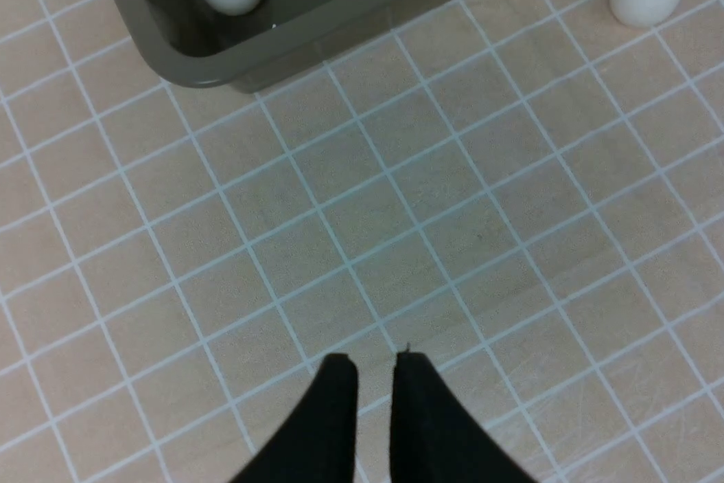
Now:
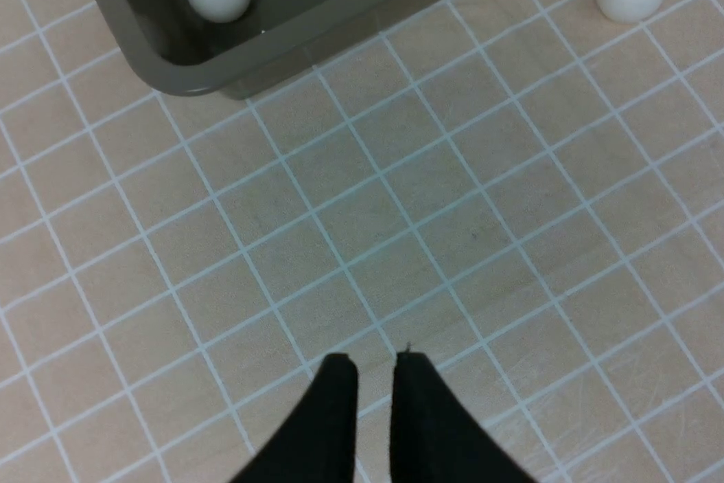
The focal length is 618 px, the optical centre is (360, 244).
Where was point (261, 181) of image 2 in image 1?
[267, 175]
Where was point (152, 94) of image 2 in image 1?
[160, 84]
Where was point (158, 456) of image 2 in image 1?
[157, 449]
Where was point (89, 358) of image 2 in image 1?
[90, 349]
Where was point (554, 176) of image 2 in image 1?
[561, 180]
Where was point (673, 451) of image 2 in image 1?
[672, 458]
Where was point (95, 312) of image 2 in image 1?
[97, 303]
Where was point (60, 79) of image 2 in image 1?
[68, 67]
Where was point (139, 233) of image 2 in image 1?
[144, 224]
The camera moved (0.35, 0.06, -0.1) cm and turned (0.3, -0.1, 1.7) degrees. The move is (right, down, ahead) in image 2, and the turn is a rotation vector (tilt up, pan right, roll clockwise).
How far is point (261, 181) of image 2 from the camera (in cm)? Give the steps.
In image 1: (267, 175)
Lens distortion: small
Without the rotation = (267, 175) rotated by (-0.3, 0.1, -1.7) degrees = (266, 181)
Shift in x = 266 - 261 = 5 px, too small to triangulate
Depth ≈ 38.2 cm
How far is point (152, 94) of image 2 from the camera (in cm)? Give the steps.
In image 1: (160, 84)
Lens distortion: small
Without the rotation = (160, 84) rotated by (-0.3, 0.1, -1.7) degrees = (157, 94)
Shift in x = 157 - 152 = 5 px, too small to triangulate
Depth ≈ 39.6 cm
